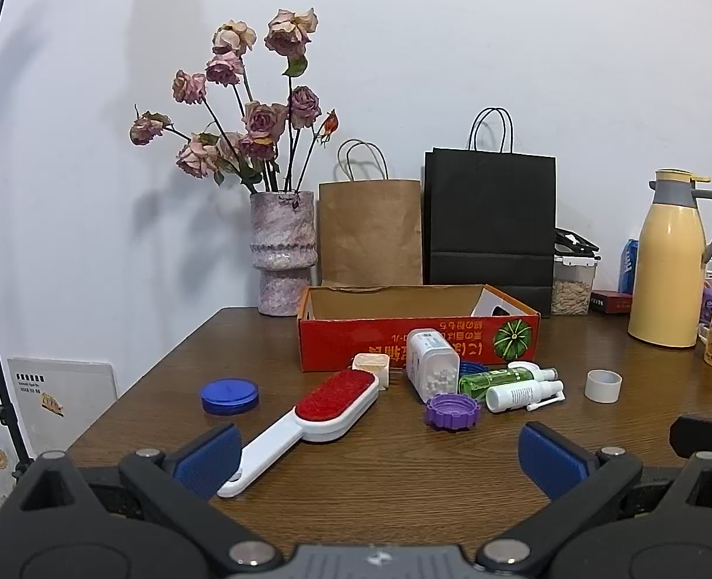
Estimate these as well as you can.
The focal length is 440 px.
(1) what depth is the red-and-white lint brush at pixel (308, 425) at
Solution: ~14.8 in
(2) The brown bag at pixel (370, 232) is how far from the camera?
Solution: ~33.5 in
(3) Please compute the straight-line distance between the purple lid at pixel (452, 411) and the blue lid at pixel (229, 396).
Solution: ~9.2 in
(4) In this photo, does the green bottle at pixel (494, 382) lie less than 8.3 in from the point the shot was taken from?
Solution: no
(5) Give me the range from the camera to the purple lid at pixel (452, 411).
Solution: ~15.9 in
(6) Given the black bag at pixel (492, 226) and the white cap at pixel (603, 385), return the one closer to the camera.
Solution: the white cap
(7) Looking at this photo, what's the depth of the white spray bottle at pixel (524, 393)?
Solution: ~16.9 in
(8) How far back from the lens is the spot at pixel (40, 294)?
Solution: ~37.7 in
